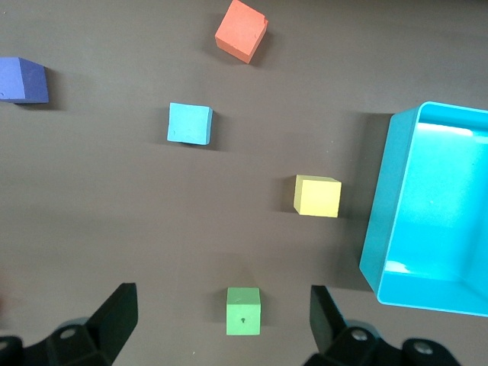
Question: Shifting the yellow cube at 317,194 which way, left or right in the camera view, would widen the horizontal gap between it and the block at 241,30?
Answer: right

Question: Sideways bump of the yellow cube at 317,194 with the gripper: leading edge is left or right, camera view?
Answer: right

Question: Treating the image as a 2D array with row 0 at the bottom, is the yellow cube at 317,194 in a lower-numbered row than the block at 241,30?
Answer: yes

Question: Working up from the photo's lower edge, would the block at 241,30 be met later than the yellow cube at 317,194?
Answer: yes

